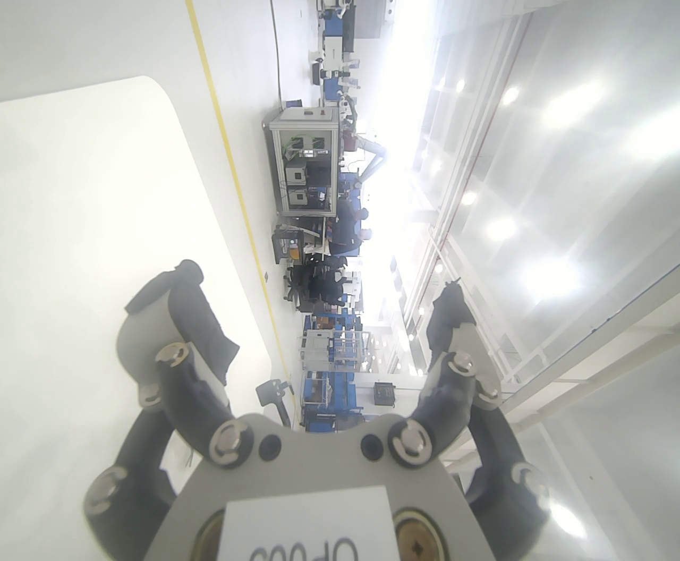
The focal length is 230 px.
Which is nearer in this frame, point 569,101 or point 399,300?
point 569,101

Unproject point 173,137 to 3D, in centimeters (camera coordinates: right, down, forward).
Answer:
(-25.3, -23.3, 39.2)

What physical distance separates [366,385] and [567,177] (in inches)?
226.73

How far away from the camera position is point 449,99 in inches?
247.91

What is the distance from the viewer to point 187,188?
0.43 metres

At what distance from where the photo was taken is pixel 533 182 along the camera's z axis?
4.30 meters

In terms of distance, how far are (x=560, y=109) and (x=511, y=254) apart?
8.019ft

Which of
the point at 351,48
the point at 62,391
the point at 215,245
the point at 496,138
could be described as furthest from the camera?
the point at 351,48

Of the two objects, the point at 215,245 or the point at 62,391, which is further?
the point at 215,245

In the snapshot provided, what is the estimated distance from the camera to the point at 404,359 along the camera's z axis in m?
7.08

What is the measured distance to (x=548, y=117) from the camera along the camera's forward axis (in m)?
4.07

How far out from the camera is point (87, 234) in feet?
0.84

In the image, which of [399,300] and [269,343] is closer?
[269,343]

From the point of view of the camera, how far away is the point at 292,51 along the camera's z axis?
13.018ft

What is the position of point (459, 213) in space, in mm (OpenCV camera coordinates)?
(3485, -1725, 6249)

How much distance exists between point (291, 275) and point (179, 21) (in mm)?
3254

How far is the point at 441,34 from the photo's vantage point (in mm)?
5975

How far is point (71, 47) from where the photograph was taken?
248 millimetres

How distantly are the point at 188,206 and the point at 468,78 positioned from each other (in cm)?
792.4

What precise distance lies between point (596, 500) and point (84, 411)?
6.03 meters

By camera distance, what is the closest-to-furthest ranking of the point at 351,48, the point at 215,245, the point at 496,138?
the point at 215,245 < the point at 496,138 < the point at 351,48

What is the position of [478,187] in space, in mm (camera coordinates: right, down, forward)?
(3580, -2156, 5590)

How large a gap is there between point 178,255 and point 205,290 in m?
0.11
